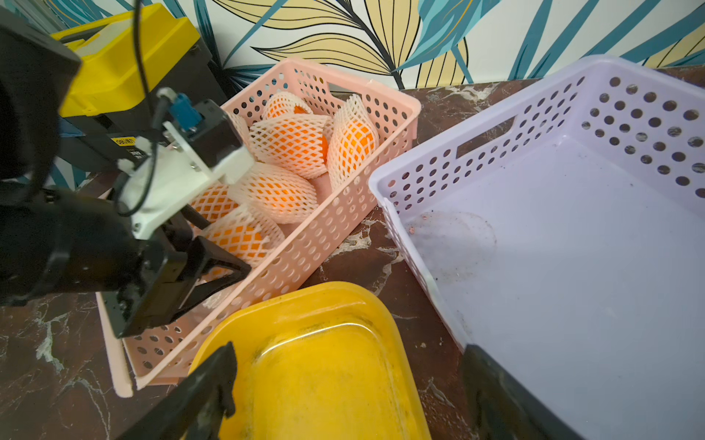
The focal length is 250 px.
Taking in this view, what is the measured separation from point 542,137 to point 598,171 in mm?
62

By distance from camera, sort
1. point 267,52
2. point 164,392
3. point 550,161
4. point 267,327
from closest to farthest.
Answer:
1. point 267,327
2. point 164,392
3. point 550,161
4. point 267,52

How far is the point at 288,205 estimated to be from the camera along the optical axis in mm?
287

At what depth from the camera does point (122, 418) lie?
249 mm

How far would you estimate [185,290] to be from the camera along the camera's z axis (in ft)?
0.589

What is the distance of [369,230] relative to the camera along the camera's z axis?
0.954 ft

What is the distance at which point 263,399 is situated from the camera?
224mm

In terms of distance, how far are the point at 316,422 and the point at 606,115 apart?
0.384 metres

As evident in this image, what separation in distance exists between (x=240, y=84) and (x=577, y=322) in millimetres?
618

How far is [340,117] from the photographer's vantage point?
31.5cm

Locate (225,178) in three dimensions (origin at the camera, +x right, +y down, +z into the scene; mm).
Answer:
(-89, -27, 183)

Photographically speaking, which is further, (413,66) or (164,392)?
(413,66)

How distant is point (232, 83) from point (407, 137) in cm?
43.4

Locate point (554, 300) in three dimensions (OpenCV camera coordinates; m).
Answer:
(0.178, 0.067, 0.211)

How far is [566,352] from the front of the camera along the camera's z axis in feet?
0.630

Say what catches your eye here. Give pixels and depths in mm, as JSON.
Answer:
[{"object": "yellow tray", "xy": [323, 400], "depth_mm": 213}, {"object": "pink basket", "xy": [305, 259], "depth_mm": 253}]

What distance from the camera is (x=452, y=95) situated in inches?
14.80

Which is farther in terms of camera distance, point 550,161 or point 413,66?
point 413,66
